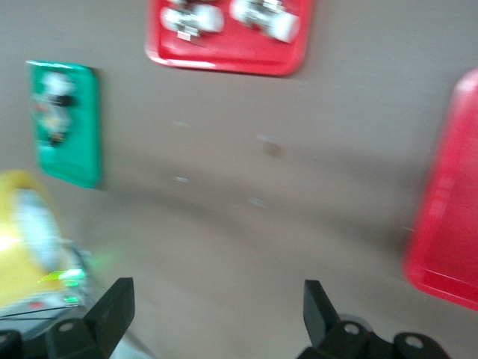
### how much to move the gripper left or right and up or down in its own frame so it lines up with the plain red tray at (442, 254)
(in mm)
327mm right, then 87mm down

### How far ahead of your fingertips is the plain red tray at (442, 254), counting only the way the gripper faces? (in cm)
approx. 27.0cm

